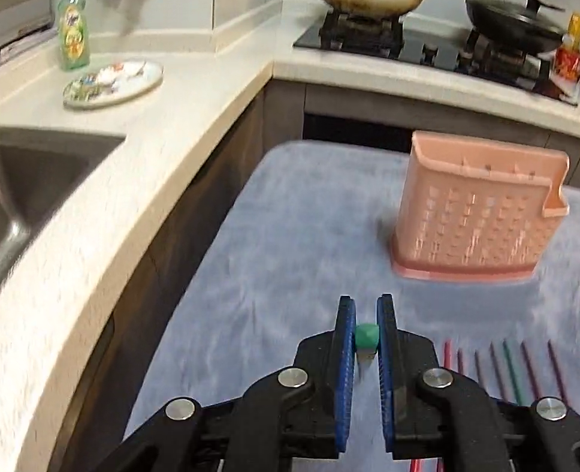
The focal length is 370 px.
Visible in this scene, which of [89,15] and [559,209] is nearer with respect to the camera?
[559,209]

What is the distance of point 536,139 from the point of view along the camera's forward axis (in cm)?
71.0

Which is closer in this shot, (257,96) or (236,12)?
(257,96)

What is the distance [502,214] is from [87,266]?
1.322ft

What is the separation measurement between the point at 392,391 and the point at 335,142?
82.0cm

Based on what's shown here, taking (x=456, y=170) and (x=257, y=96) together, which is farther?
(x=257, y=96)

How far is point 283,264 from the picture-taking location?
0.411 meters

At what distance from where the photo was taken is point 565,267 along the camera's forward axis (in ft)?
1.269

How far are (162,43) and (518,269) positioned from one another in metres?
0.841

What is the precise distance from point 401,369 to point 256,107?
0.743 meters

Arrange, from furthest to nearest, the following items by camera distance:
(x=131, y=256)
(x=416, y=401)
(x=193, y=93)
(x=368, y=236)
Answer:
(x=193, y=93)
(x=368, y=236)
(x=131, y=256)
(x=416, y=401)

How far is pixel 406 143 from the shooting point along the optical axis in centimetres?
81.0

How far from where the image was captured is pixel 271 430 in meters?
0.067

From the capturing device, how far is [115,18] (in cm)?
72.3

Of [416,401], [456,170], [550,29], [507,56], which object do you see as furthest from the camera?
[507,56]

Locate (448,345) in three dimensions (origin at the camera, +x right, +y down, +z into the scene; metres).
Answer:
(0.151, 0.110, 0.327)

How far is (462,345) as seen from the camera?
32.6cm

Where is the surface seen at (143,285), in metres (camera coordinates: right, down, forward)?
(-0.177, 0.059, 0.415)

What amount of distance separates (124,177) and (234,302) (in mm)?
197

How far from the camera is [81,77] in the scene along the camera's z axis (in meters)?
0.616

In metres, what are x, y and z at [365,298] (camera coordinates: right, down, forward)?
(0.077, 0.066, 0.375)

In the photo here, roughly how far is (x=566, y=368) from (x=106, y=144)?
2.053 ft

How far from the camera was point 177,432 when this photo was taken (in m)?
0.068
